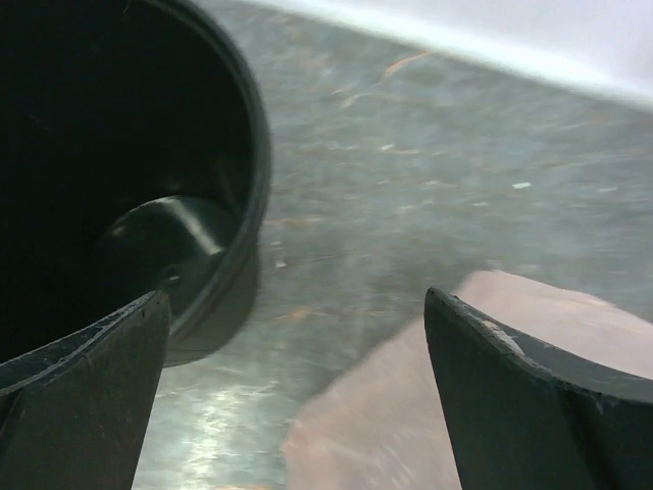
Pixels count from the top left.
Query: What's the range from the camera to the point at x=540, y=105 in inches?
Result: about 21.5 inches
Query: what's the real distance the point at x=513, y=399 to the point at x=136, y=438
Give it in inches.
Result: about 3.7 inches
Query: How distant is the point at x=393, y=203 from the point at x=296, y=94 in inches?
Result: about 7.0 inches
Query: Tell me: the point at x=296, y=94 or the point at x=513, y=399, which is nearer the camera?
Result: the point at x=513, y=399
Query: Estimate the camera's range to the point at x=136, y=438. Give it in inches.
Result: about 4.6 inches
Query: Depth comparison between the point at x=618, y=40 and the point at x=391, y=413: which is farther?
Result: the point at x=618, y=40
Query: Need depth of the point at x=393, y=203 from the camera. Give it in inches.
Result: about 19.6 inches
